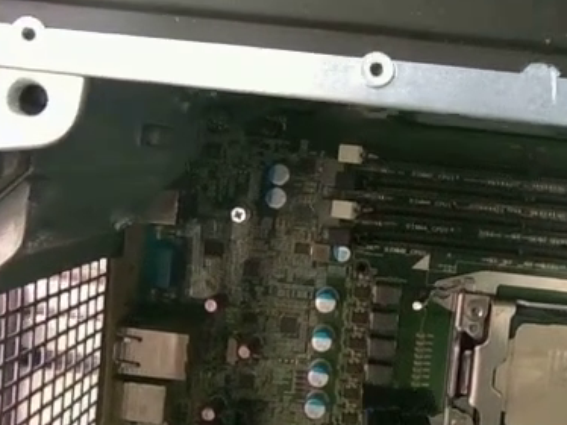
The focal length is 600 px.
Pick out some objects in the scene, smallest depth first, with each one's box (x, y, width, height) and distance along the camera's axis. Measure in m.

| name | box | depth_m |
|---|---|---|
| blue silver capacitor | [314, 287, 24, 27] | 0.231 |
| blue silver capacitor | [311, 325, 24, 29] | 0.232 |
| blue silver capacitor | [306, 360, 26, 30] | 0.232 |
| blue silver capacitor | [267, 162, 24, 25] | 0.232 |
| blue silver capacitor | [303, 393, 26, 27] | 0.233 |

